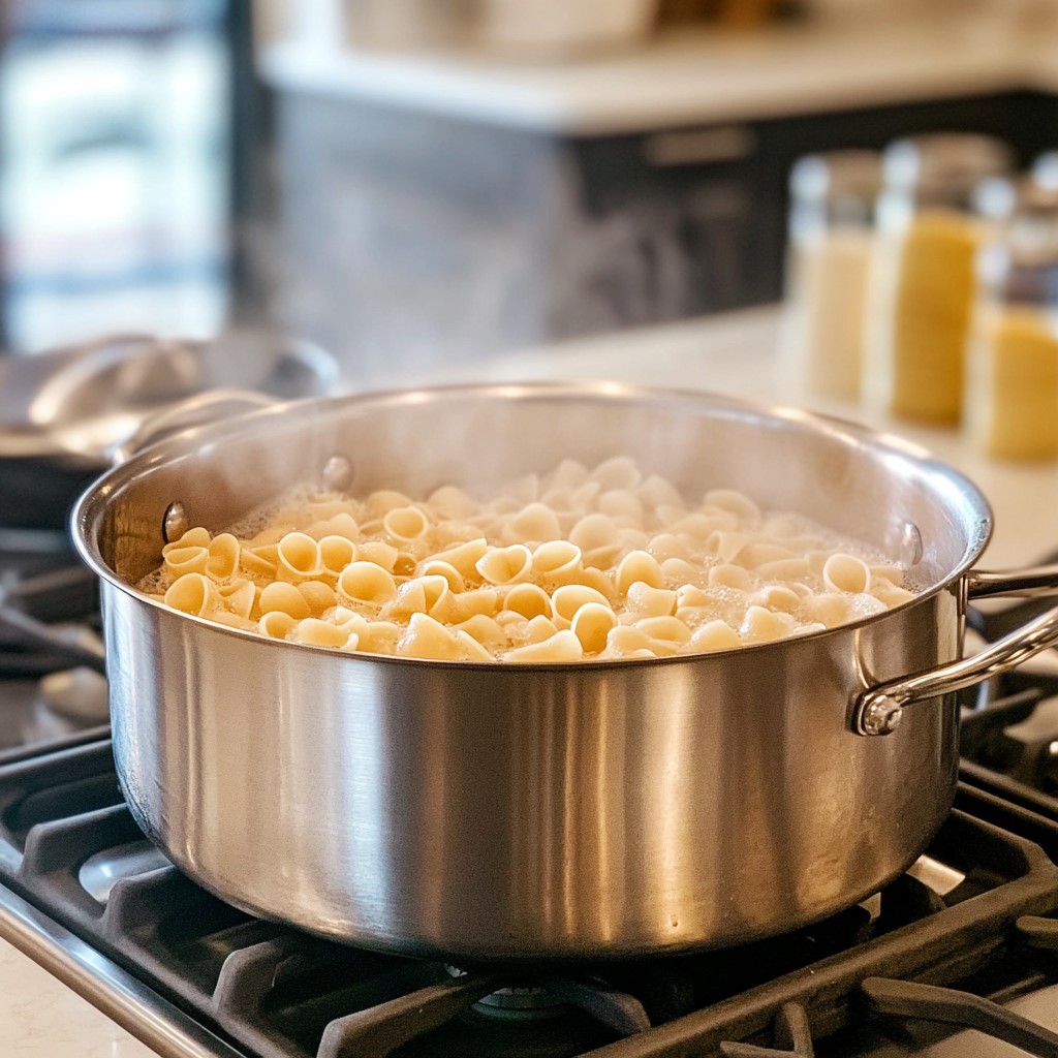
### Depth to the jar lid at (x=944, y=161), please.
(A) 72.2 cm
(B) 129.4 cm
B

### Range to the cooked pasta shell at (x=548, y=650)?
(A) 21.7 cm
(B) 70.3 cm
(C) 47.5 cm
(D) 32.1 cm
B

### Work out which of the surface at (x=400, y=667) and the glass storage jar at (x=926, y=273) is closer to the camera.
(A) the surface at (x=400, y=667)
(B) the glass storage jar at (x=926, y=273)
A

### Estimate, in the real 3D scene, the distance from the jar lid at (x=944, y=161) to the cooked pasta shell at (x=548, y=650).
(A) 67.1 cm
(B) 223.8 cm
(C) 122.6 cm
A

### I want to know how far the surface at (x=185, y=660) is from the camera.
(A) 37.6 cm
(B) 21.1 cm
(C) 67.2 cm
C

